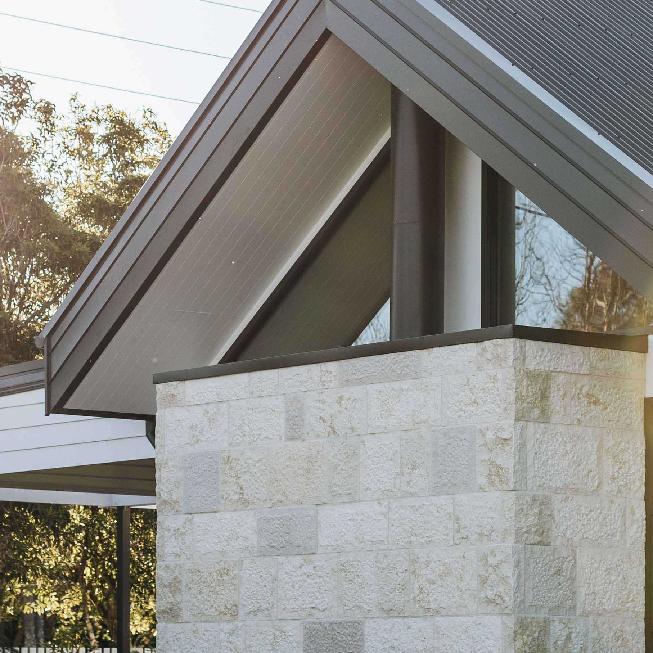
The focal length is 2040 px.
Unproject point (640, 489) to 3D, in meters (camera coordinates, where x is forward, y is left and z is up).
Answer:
(12.86, -1.97, -1.02)

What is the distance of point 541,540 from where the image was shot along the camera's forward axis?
480 inches

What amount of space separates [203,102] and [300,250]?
1802mm

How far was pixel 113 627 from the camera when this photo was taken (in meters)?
36.8

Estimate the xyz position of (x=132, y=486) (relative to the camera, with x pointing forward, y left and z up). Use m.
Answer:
(21.18, 2.02, -1.67)

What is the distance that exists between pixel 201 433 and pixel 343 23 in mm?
3002

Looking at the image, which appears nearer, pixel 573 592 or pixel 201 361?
pixel 573 592

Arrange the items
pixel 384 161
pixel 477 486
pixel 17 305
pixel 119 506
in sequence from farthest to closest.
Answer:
pixel 17 305
pixel 119 506
pixel 384 161
pixel 477 486

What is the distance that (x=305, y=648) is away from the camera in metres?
13.4

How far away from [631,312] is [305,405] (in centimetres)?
221

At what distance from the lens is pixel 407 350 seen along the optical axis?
42.0 ft

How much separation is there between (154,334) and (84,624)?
2139 centimetres

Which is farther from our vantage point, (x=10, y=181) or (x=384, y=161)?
(x=10, y=181)

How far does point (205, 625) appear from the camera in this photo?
14106mm

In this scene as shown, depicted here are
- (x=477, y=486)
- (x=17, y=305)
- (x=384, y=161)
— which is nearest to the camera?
(x=477, y=486)

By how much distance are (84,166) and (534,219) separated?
25020mm

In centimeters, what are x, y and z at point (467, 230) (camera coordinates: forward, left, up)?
(1438, -99, 67)

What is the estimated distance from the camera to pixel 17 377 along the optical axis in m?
18.0

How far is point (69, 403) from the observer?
16.3 m

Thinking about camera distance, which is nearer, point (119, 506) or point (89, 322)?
point (89, 322)

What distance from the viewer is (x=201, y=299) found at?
625 inches

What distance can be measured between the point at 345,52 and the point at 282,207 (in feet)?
4.98

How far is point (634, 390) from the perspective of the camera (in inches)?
508
